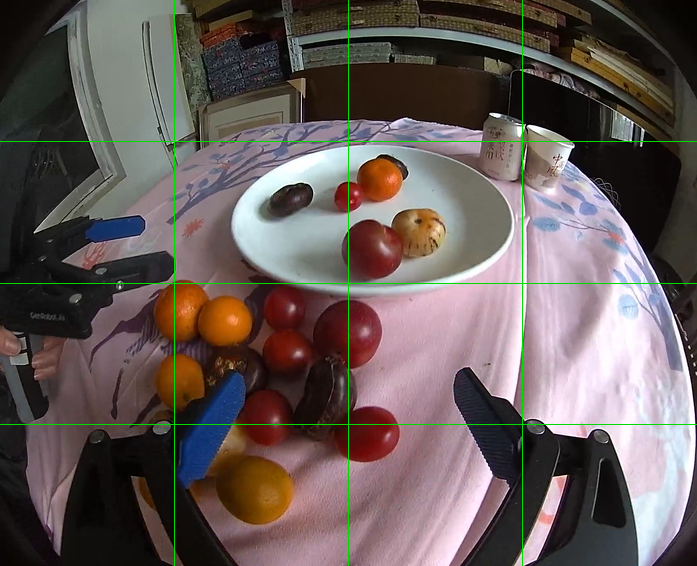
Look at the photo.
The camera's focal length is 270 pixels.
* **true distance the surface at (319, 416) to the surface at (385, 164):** 227 millimetres.
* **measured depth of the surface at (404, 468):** 115 millimetres.
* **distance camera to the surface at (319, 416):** 112 millimetres.
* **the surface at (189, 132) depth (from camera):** 1092 millimetres.
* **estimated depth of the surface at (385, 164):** 238 millimetres.
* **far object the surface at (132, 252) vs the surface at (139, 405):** The surface at (132, 252).
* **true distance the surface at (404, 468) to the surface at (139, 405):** 188 millimetres.
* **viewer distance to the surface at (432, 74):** 736 millimetres.
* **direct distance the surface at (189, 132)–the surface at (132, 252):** 1339 millimetres.
